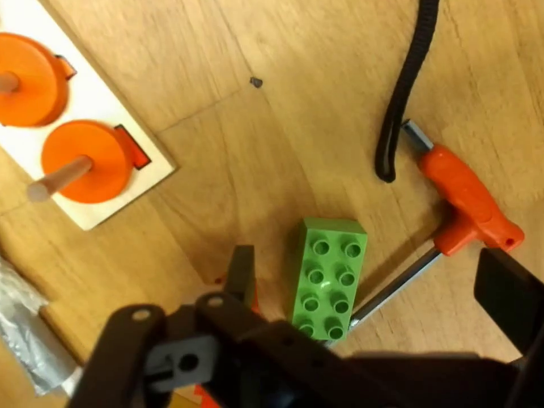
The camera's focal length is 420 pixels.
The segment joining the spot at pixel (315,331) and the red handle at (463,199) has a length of 0.100 m.
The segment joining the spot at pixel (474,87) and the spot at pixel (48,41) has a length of 0.194 m.
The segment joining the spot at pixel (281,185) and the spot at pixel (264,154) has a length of 0.018 m.
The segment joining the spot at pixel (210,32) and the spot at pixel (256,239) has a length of 0.103 m.
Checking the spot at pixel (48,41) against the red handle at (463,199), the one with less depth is the spot at pixel (48,41).
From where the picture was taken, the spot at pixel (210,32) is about 0.188 m away.
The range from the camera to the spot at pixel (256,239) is 0.221 m.
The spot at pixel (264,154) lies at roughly 0.207 m from the camera.
